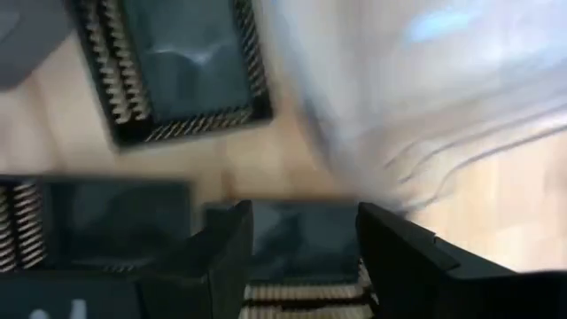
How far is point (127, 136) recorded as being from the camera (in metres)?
0.230

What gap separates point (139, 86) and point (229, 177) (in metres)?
0.100

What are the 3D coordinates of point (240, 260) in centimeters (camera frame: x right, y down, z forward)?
(-1.2, 2.9, 8.3)

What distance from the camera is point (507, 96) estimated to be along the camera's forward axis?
23.7 centimetres

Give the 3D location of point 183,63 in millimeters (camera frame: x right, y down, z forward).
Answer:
(-76, -75, 218)

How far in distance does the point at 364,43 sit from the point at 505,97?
5.10 inches

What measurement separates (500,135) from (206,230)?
0.885ft

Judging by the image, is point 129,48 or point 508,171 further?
point 508,171

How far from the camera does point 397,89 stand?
0.756 feet

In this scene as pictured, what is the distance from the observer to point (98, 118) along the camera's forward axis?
0.737 feet

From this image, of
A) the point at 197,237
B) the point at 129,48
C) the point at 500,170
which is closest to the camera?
the point at 197,237

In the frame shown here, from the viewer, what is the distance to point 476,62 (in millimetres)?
228

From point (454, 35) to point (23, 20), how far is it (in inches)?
12.71

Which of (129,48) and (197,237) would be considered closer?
(197,237)

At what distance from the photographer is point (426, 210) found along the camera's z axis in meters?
0.258

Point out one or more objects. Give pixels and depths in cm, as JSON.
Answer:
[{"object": "black basket", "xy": [301, 235], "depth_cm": 25.6}]

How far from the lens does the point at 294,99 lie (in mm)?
229

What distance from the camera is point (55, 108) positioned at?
0.221 metres
